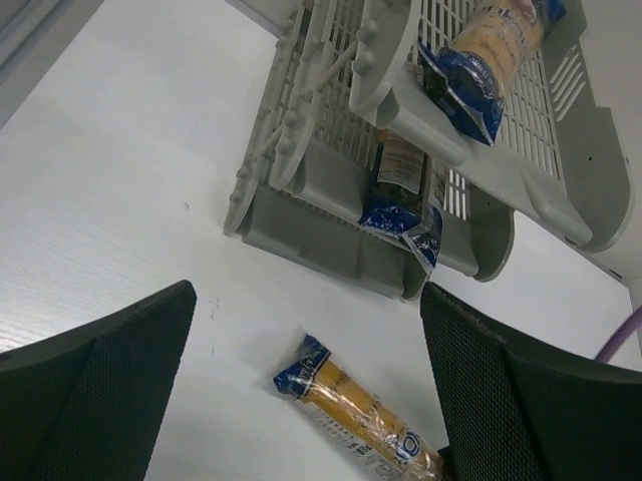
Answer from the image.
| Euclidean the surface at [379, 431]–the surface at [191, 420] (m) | 0.159 |
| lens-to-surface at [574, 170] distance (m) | 0.357 |
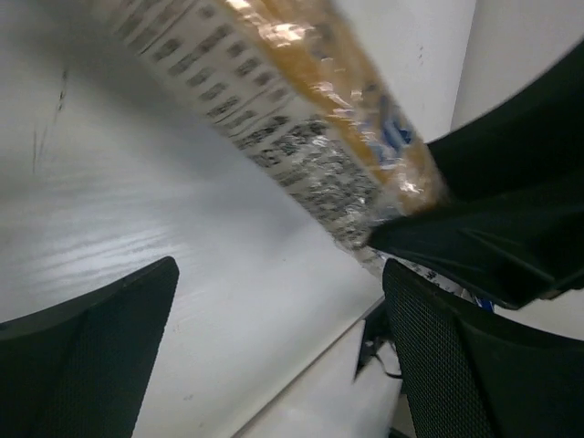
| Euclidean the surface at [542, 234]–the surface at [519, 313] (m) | 0.801 |
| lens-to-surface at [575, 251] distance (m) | 0.145 |
